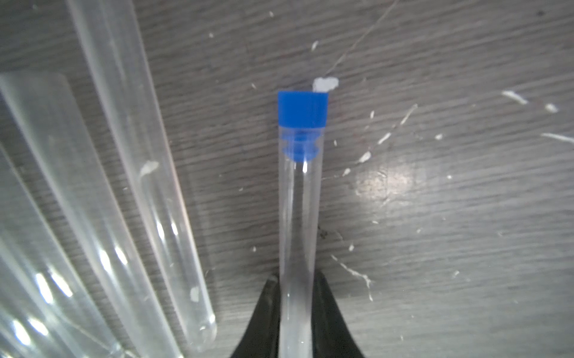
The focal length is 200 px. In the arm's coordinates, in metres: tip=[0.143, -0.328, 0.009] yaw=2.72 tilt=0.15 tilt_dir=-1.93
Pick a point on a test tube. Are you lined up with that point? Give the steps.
Test tube: at (100, 38)
Where the gripper would land: (289, 284)
Gap right in the image ≈ -0.062 m
Gap up in the image ≈ 0.097 m
Image right, in the arm's axes = (cos(yaw), sin(yaw)) = (cos(2.72), sin(2.72)) = (-0.912, 0.409)
Image up, in the arm's axes = (-sin(yaw), cos(yaw)) = (-0.409, -0.912)
Move = gap right × image right + gap up × image up = -0.062 × (-0.912, 0.409) + 0.097 × (-0.409, -0.912) = (0.017, -0.114) m
Target = tip + move = (0.143, -0.328) + (0.017, -0.114) = (0.160, -0.442) m
Length of the move = √(0.017² + (-0.114)²) = 0.115 m
Lined up (within 0.02 m)? 0.115 ≥ 0.02, so no
